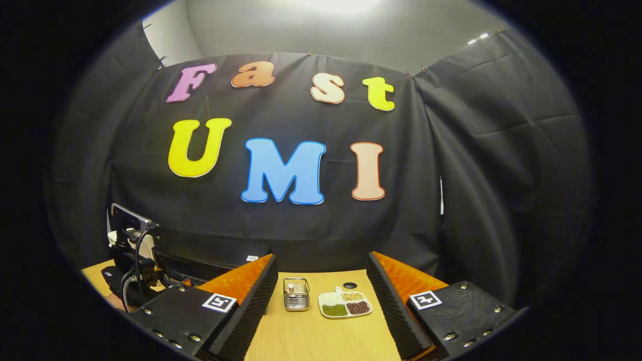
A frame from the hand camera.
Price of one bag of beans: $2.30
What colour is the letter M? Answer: Blue.
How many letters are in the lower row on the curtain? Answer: Three letters.
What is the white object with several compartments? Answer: It is a divided dish holding what look like beans or grains.
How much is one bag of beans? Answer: $2.30
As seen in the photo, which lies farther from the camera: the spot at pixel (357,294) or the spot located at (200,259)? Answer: The spot at pixel (357,294)
